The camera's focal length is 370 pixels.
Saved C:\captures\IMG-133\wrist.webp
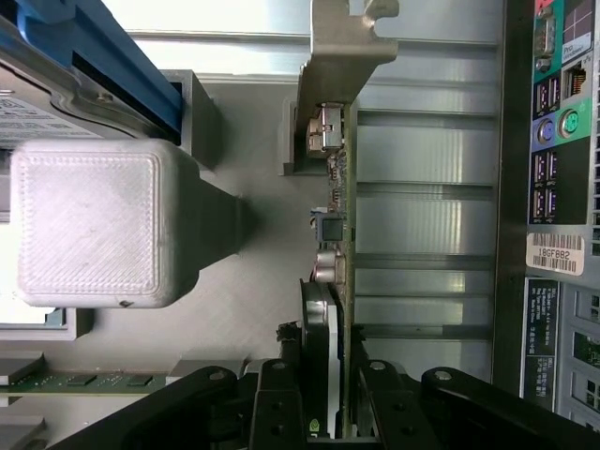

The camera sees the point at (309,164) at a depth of 7 inches.
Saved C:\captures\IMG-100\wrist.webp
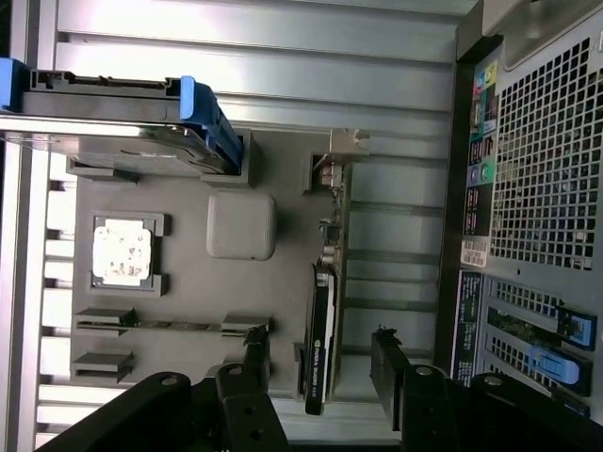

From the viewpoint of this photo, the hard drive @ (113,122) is 6 inches away.
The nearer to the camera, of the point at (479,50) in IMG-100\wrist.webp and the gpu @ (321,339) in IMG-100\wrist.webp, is the gpu @ (321,339) in IMG-100\wrist.webp.
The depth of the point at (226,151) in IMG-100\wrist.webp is 8 inches.
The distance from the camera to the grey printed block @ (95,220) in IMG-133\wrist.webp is 2 inches.
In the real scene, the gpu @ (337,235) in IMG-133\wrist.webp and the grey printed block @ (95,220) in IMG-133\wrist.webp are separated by 3 inches, point to point.
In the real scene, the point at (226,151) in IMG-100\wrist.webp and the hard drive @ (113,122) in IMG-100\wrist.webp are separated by 3 inches, point to point.
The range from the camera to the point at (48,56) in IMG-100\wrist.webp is 12 inches.
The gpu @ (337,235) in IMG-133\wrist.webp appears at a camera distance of 5 inches.
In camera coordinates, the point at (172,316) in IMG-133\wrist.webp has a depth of 8 inches.
